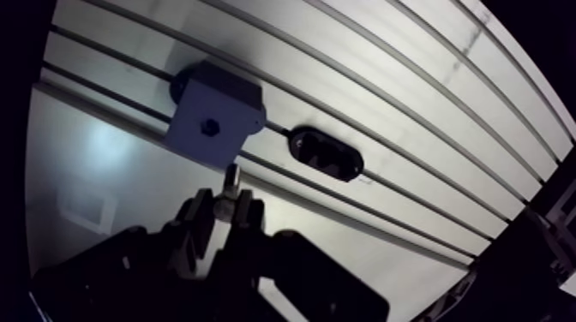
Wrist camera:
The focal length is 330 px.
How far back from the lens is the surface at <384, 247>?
About 498 millimetres from the camera.
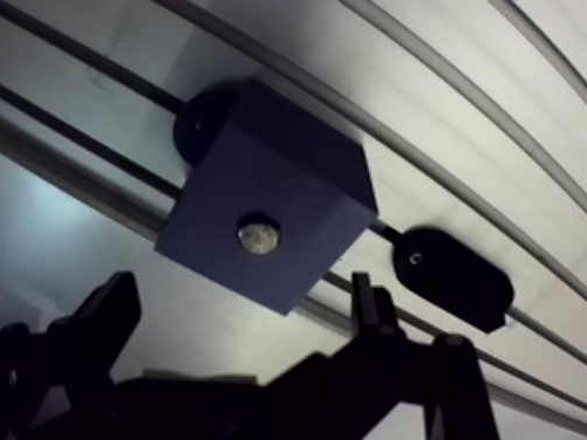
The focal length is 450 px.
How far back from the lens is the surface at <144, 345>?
About 333 millimetres from the camera.
